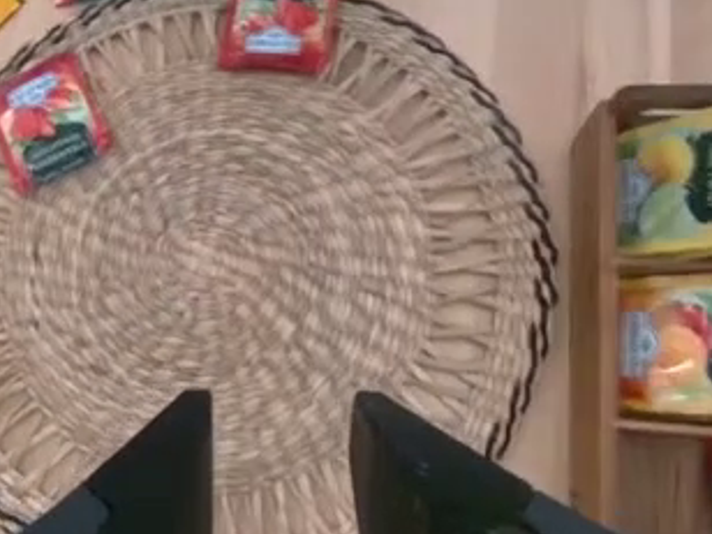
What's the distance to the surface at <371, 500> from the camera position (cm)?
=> Roughly 9.7 centimeters from the viewpoint.
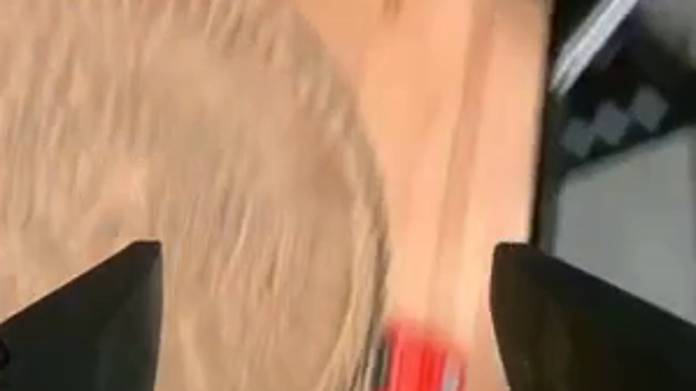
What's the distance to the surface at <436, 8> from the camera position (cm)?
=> Roughly 68.3 centimeters from the viewpoint.
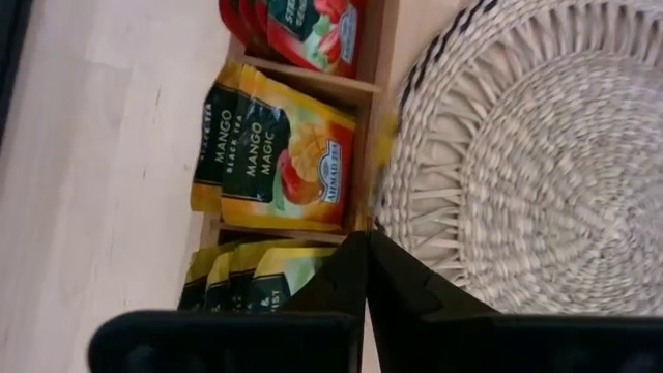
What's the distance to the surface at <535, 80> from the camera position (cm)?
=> Roughly 23.9 centimeters from the viewpoint.
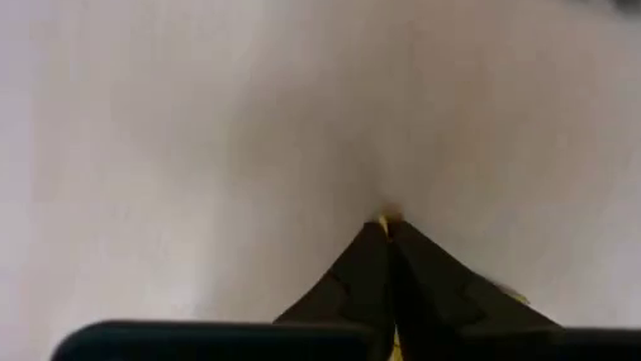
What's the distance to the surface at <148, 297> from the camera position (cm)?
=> Roughly 12.6 centimeters from the viewpoint.
